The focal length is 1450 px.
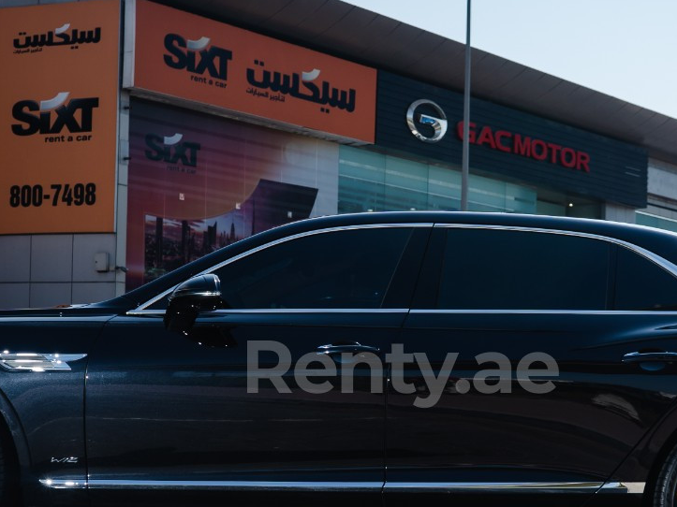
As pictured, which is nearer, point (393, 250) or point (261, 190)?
point (393, 250)

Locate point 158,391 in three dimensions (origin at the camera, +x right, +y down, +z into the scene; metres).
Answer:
(-0.71, 0.55, 5.75)

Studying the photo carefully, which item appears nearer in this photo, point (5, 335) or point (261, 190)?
point (5, 335)

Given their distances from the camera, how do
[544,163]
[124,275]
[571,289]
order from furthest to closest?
[544,163] > [124,275] > [571,289]

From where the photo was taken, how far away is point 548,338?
562cm

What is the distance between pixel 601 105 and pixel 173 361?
4127 centimetres

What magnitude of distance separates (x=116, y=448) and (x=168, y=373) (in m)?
0.36

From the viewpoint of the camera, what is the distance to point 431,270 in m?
5.90

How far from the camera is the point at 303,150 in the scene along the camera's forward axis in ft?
119

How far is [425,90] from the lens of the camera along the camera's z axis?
3963 cm

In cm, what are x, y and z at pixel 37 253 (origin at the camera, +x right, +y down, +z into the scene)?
(-650, 1, 3179)

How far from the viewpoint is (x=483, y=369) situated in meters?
5.60

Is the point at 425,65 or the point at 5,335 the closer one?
the point at 5,335

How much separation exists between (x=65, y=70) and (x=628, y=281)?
26.8m

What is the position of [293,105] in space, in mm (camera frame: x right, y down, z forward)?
(-1061, -3525, 35046)

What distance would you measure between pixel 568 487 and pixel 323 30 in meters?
30.5

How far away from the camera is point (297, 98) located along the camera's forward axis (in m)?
35.2

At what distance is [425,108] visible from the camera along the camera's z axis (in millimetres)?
39469

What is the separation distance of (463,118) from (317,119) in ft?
19.6

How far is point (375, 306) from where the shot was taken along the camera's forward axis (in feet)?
19.1

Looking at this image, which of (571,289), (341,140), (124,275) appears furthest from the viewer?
(341,140)

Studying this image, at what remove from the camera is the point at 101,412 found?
5779 millimetres

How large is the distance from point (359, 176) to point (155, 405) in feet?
106
